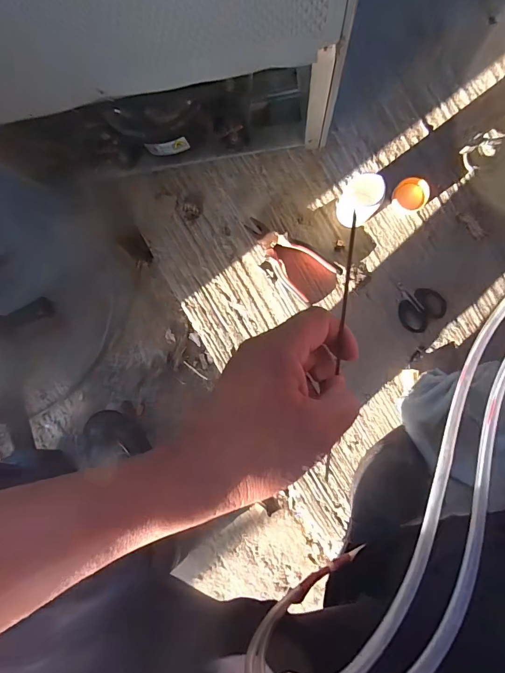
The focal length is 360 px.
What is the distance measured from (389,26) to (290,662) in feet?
2.699

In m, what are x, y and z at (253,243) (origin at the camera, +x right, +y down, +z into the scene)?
(0.001, -0.147, 0.566)

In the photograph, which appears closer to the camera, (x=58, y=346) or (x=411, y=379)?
(x=411, y=379)

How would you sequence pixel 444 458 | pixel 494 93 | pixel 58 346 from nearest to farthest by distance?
1. pixel 444 458
2. pixel 494 93
3. pixel 58 346

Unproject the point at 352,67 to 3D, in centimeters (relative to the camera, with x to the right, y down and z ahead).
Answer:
(14.5, -39.0, 51.7)

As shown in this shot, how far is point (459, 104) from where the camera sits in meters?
0.518

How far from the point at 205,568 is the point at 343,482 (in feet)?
0.994

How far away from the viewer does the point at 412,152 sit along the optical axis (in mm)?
528

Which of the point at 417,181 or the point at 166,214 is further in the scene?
the point at 166,214

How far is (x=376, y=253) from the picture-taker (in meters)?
0.549

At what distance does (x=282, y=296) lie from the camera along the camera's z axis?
0.566 meters

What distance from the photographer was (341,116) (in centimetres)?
53.5

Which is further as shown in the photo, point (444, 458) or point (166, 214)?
point (166, 214)

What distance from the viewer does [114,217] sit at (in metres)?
0.586

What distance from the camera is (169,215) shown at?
574 mm

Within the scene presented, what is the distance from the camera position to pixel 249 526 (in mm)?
637

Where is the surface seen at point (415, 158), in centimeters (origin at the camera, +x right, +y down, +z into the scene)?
(24.0, -26.2, 52.7)

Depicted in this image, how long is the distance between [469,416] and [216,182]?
0.517m

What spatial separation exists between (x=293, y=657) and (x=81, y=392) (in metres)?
0.506

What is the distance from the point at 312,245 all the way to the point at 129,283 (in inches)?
12.39

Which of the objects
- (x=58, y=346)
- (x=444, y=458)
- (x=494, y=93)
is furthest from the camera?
(x=58, y=346)

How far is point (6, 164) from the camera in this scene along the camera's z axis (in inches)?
19.72

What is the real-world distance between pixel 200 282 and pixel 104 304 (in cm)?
17.8
